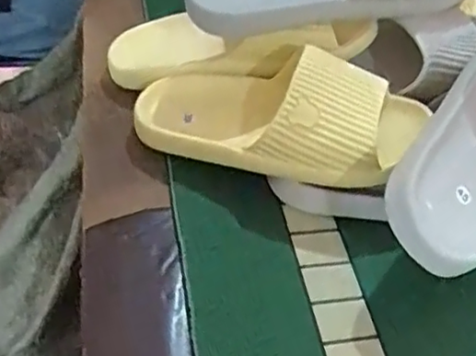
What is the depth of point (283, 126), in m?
0.456
